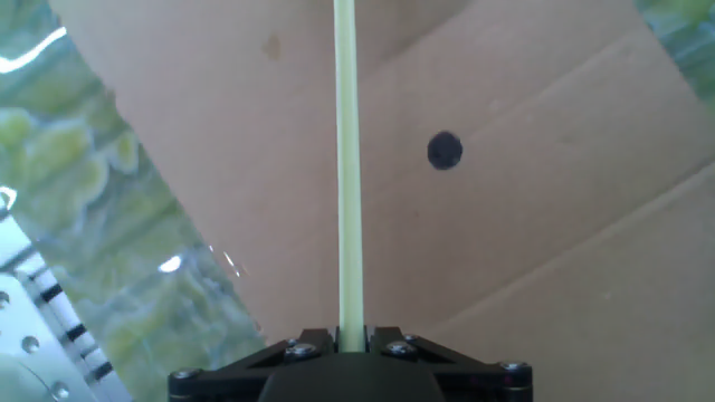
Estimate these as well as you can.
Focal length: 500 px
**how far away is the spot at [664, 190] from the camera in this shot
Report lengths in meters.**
0.377 m.

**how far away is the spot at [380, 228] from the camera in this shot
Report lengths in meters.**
0.397 m.

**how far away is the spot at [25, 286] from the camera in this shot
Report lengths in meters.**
0.423 m.

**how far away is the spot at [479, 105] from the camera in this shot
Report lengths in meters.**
0.385 m.

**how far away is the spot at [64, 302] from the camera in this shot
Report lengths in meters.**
0.428 m.

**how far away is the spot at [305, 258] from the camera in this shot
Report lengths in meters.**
0.405 m.

